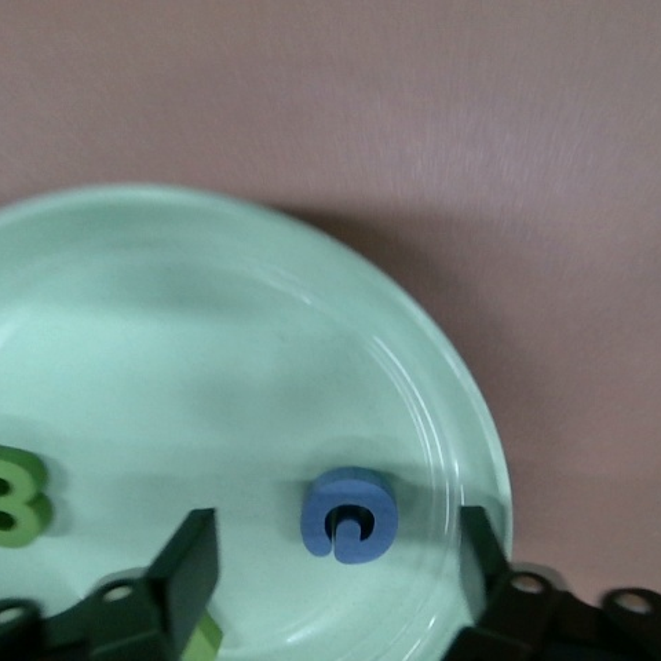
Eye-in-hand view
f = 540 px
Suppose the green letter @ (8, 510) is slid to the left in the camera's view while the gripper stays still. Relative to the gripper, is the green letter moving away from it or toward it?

away from it

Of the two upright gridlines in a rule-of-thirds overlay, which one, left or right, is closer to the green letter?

left

